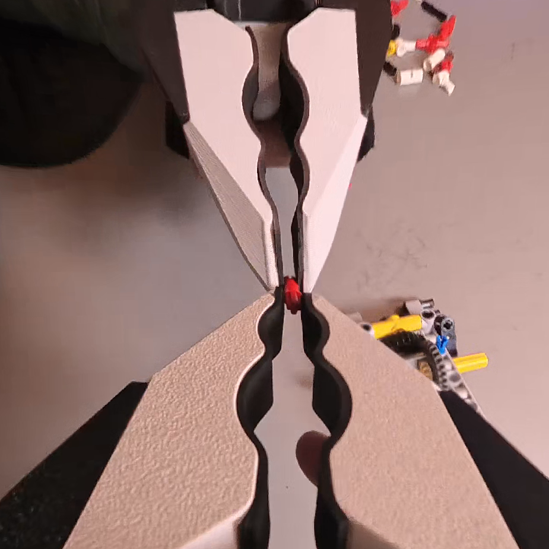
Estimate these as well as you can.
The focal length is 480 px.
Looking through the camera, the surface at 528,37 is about 38 cm away.
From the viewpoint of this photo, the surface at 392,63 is 36 cm away.
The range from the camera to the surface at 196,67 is 17 cm.
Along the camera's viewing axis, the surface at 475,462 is 7 cm out.
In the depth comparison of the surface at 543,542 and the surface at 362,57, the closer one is the surface at 543,542.
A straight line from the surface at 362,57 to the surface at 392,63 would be 21 cm long.
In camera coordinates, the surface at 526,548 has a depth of 6 cm.
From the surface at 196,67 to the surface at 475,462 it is 15 cm.
